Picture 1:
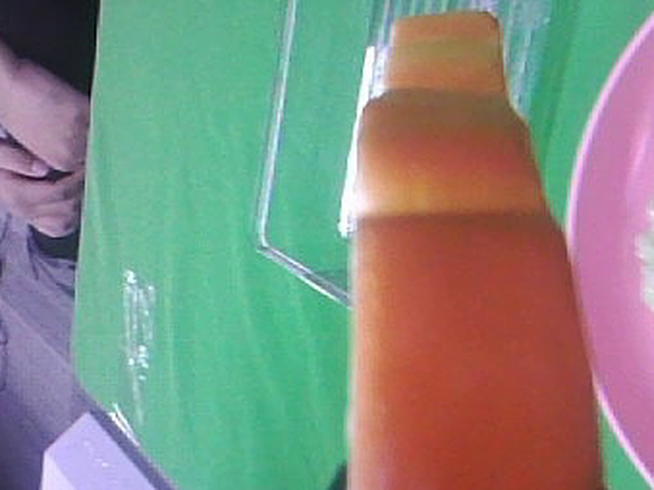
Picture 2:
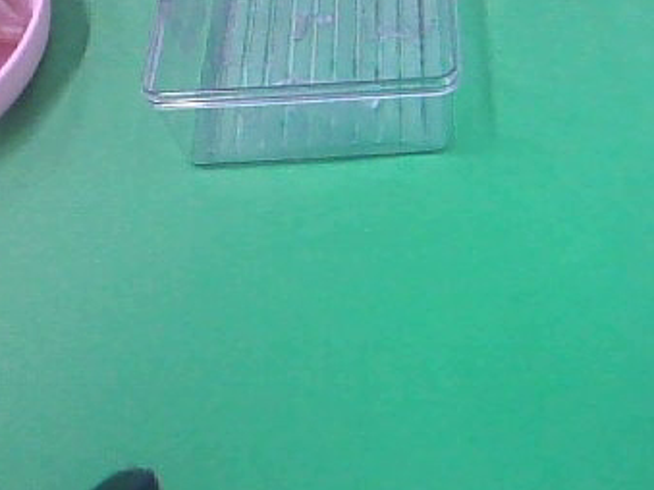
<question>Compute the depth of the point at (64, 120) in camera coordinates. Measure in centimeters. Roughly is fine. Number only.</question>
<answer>46</answer>
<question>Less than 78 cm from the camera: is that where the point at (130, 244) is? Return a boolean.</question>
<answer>True</answer>
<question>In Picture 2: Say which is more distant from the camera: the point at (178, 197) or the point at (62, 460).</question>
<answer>point at (178, 197)</answer>
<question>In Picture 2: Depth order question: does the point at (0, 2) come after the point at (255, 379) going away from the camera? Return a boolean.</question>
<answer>True</answer>
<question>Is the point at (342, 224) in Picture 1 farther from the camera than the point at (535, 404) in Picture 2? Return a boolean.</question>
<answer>True</answer>
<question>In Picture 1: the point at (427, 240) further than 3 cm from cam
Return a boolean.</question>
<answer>True</answer>
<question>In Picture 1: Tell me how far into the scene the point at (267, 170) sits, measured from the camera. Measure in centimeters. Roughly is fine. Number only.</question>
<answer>49</answer>
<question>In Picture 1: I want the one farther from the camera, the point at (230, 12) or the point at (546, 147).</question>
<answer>point at (230, 12)</answer>
